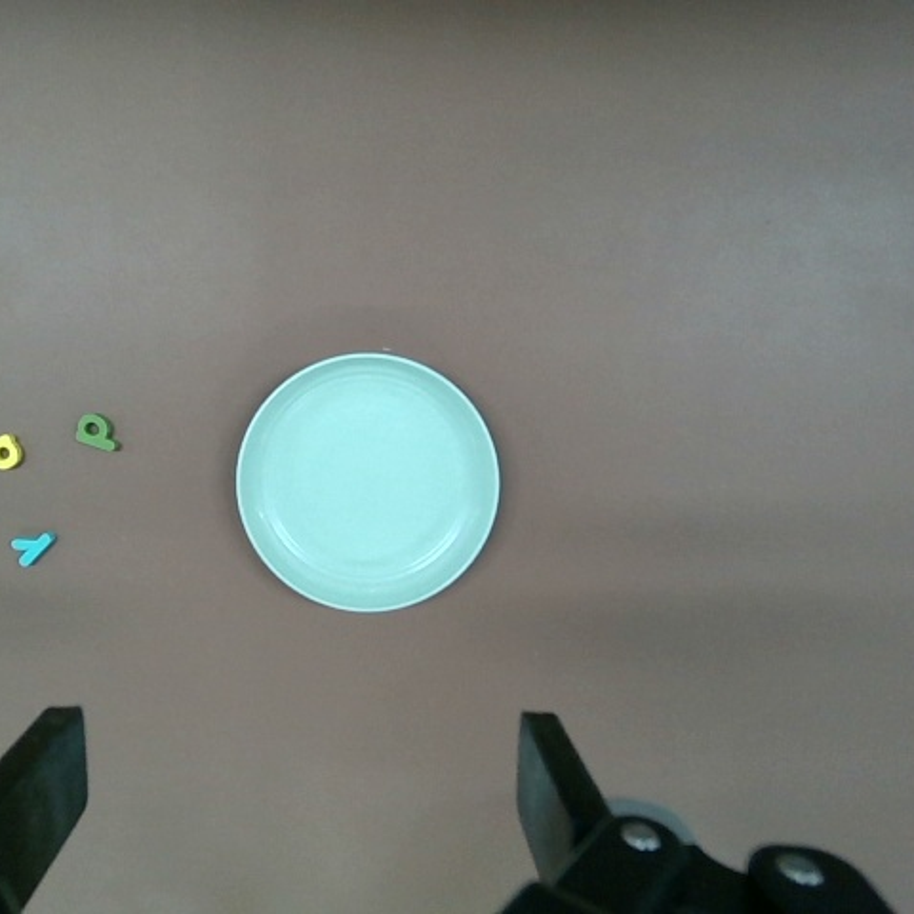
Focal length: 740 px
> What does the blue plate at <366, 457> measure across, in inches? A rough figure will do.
8
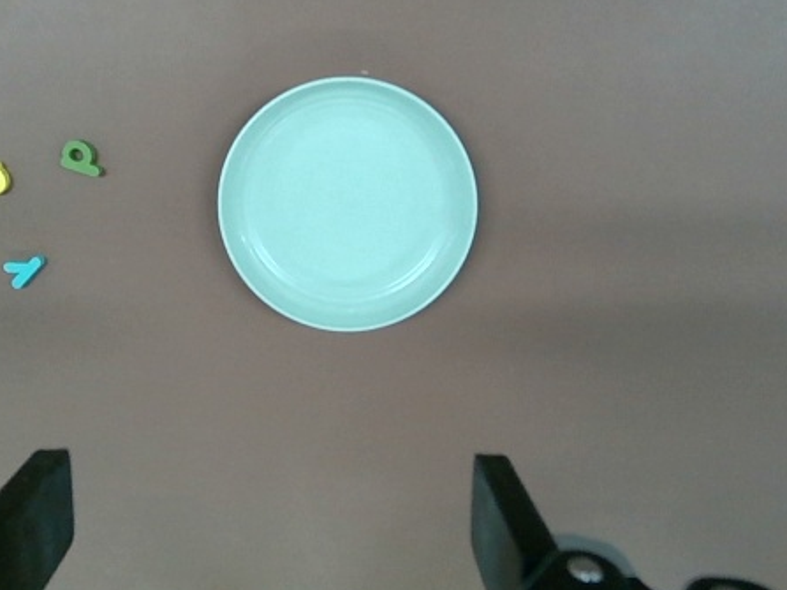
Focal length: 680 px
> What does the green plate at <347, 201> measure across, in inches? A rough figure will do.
8
